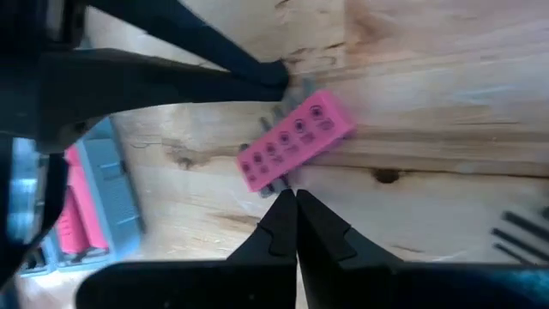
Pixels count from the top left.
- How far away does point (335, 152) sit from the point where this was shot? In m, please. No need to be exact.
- 0.10 m
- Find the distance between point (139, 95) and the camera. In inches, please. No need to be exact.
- 4 in
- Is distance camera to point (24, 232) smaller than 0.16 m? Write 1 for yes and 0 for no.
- 1
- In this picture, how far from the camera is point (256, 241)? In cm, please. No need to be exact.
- 6 cm
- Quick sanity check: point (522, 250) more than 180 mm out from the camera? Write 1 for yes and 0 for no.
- 0
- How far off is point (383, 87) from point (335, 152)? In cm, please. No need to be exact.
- 3 cm
